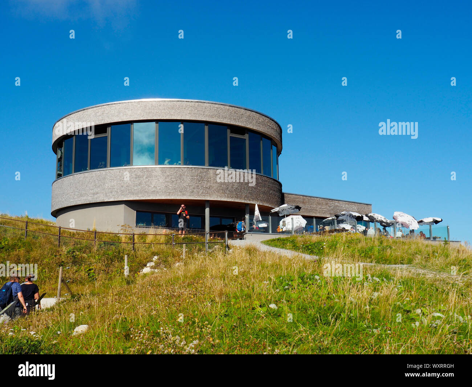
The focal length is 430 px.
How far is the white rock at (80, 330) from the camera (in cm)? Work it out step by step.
Edges: (73, 331), (88, 327)
Actual size ≈ 30.2 cm
Size in pixels = √((88 - 73)² + (331 - 327)²) = 16 px
Distance = focal length × actual size / size in pixels = 430 × 30.2 / 16 = 811.6 cm
